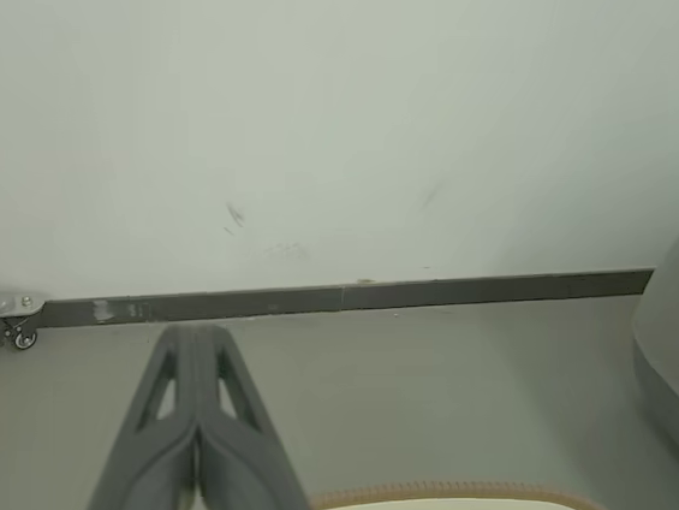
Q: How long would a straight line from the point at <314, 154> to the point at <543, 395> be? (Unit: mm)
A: 455mm
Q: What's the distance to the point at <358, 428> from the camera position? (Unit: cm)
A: 76.9cm
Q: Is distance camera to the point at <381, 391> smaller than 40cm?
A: no
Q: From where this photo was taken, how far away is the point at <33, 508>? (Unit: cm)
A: 59.5cm
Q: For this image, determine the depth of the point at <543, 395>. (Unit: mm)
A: 861mm
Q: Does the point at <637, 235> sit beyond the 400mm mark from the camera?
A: yes
